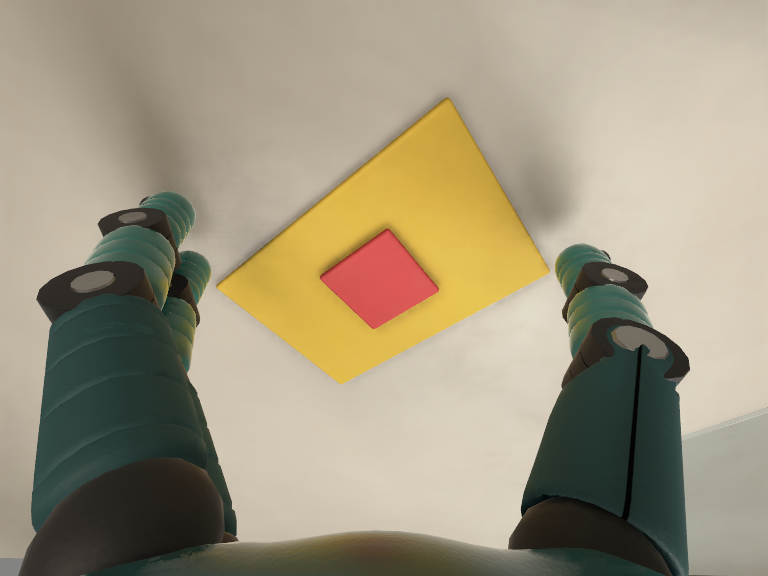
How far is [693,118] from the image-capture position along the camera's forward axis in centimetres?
12.1

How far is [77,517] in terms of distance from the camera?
0.035 metres

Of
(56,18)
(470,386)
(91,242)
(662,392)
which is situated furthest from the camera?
(470,386)

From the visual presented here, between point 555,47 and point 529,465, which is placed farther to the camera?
point 529,465

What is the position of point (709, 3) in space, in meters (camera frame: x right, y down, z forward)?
(0.099, -0.087, 0.103)

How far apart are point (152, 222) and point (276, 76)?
6.4 cm

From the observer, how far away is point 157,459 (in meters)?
0.042

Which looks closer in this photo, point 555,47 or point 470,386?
point 555,47

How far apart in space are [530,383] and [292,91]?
0.194 meters

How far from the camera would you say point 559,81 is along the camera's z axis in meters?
0.115

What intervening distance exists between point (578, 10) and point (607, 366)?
0.353ft

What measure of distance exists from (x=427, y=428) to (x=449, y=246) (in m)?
0.141

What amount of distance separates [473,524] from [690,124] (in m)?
0.346

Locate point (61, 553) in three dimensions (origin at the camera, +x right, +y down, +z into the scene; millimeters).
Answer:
(-31, 25, 32)

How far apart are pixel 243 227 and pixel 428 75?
9.4cm

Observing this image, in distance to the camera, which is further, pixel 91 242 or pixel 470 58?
pixel 91 242

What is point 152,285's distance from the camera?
0.078 metres

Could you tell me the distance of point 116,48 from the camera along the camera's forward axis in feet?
0.361

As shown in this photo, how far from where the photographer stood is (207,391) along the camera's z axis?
8.24 inches

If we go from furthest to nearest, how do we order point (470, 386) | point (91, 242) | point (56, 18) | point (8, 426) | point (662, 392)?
point (8, 426)
point (470, 386)
point (91, 242)
point (56, 18)
point (662, 392)

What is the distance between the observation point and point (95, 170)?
0.132 meters

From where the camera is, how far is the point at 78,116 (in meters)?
0.121

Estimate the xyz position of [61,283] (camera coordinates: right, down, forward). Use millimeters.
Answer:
(-64, -1, 67)
